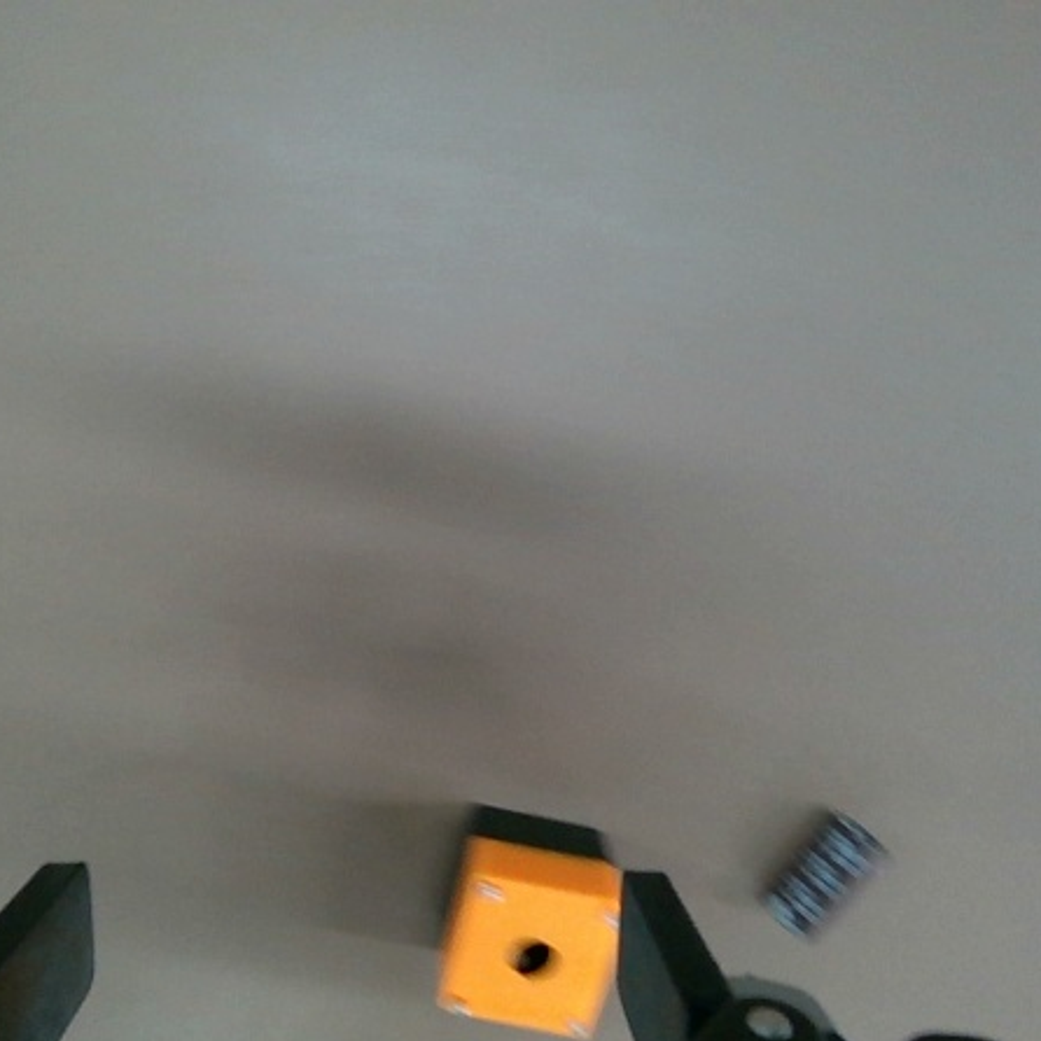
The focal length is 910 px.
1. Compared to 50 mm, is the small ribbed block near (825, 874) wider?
no
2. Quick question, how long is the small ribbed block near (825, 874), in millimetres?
about 64 mm
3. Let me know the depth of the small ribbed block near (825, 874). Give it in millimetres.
about 456 mm
